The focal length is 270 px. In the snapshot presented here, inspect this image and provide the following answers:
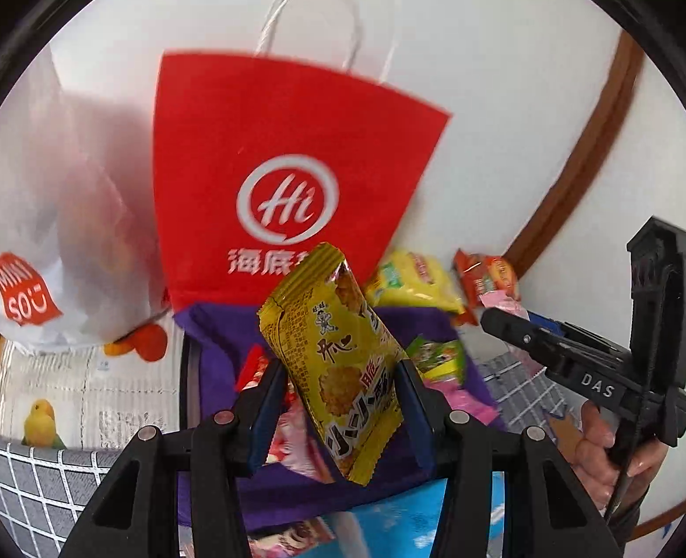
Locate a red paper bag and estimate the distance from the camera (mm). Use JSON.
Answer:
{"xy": [275, 176], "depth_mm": 195}

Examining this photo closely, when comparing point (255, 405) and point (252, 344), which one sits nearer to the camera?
point (255, 405)

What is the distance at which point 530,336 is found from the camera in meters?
0.134

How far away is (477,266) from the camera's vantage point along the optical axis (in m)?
0.489

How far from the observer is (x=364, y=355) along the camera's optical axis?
0.308ft

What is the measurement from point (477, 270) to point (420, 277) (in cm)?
17.1

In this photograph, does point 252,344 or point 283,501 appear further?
point 252,344

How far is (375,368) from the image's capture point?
3.81 inches

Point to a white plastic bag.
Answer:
(47, 211)

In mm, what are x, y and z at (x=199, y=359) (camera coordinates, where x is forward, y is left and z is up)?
(232, 142, -78)

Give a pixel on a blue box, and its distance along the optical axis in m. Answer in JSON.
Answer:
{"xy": [411, 510], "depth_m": 0.142}

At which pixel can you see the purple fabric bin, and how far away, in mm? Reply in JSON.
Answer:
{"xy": [214, 343], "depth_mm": 234}

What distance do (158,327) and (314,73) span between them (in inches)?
11.46

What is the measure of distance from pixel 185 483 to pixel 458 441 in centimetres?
18.7

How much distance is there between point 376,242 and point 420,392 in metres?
0.202

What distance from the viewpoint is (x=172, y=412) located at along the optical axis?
193mm

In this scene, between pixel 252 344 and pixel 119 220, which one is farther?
pixel 252 344

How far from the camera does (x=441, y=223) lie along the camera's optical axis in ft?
1.479

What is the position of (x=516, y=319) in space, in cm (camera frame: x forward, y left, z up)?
(14.7, -11.1, -2.4)

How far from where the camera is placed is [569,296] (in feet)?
1.493

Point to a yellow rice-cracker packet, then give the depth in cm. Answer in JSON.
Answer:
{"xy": [337, 356], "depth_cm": 9.1}

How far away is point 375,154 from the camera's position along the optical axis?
0.203 metres
